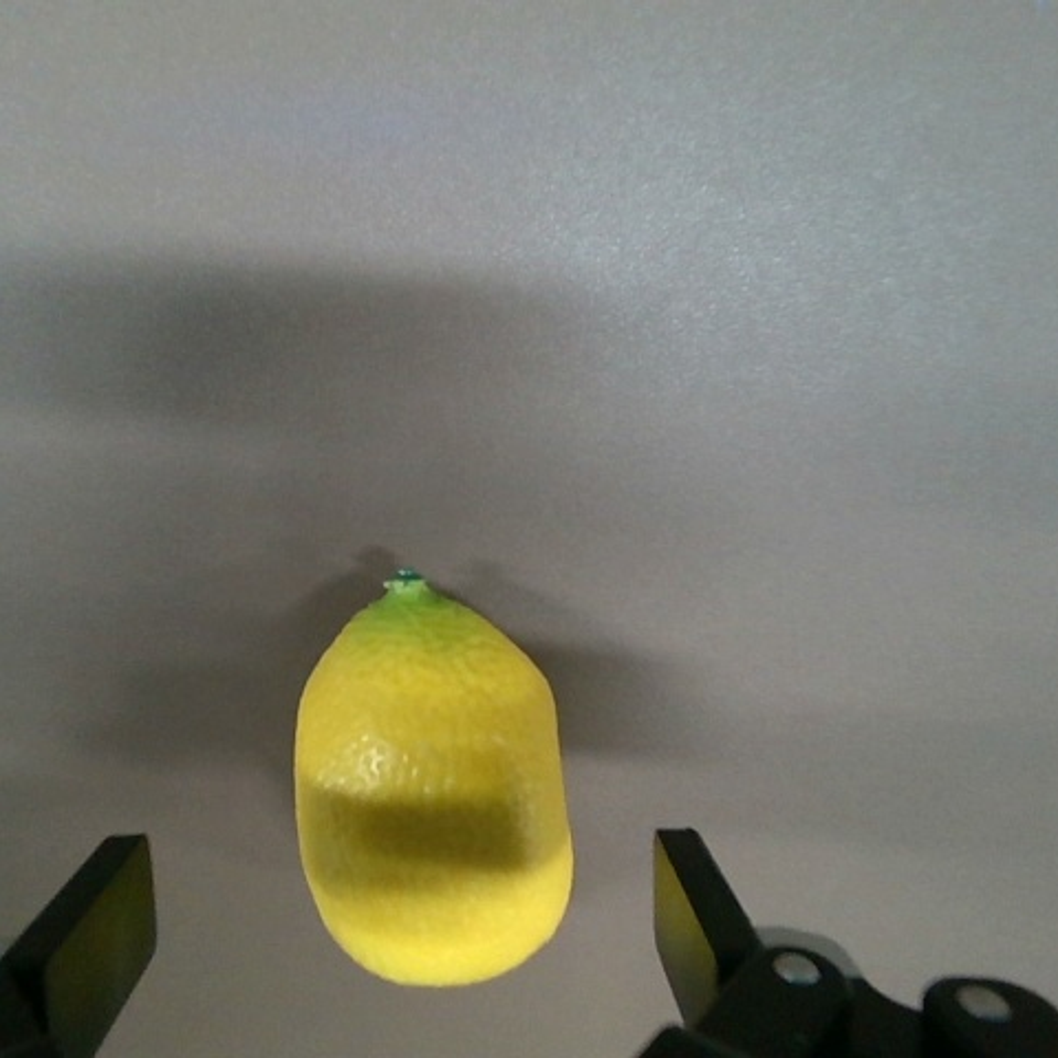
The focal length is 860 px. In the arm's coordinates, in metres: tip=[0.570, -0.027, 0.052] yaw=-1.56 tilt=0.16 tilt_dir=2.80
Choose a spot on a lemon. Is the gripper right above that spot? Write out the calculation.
Lemon: pixel (433, 805)
Where the gripper would land: (405, 843)
Gap right in the image ≈ 0.006 m
Gap up in the image ≈ 0.009 m
Image right, in the arm's axes = (cos(yaw), sin(yaw)) = (cos(-1.56), sin(-1.56)) = (0.011, -1.000)
Image up, in the arm's axes = (-sin(yaw), cos(yaw)) = (1.000, 0.011)
Move = gap right * image right + gap up * image up = 0.006 * (0.011, -1.000) + 0.009 * (1.000, 0.011) = (0.009, -0.006) m
New position = tip + move = (0.570, -0.027) + (0.009, -0.006) = (0.579, -0.033) m
Length of the move = sqrt(0.009^2 + (-0.006)^2) = 0.011 m
Lined up (within 0.02 m)? 0.011 < 0.02, so yes
